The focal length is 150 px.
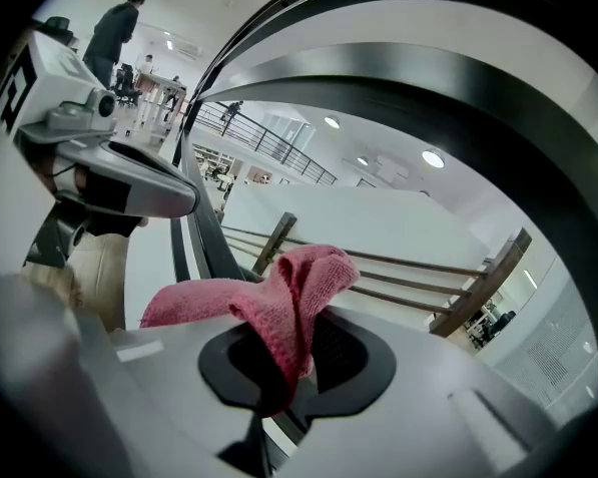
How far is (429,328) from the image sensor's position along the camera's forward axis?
875 millimetres

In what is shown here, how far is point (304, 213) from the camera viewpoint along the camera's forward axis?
5.860ft

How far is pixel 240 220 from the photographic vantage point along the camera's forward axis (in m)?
2.698

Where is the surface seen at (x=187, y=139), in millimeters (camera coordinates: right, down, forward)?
(-432, -374, 437)

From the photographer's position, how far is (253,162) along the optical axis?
14.189 feet

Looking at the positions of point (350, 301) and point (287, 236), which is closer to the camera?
point (350, 301)

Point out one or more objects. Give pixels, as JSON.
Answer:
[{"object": "pink cloth", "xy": [295, 292]}]

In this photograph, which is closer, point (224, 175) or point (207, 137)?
point (207, 137)

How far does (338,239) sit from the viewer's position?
1487 mm

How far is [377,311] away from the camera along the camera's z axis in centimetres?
117.4

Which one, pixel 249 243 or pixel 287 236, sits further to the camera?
pixel 249 243

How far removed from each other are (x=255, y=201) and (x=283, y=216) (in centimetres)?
87.5

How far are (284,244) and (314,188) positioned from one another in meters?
0.780

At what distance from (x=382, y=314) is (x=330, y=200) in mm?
1212

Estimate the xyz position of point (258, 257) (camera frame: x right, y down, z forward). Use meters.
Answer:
(-0.572, 0.259, 2.120)

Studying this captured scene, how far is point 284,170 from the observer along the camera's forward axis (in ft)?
17.059

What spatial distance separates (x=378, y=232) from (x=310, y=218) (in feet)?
2.525

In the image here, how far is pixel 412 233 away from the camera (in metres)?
1.060
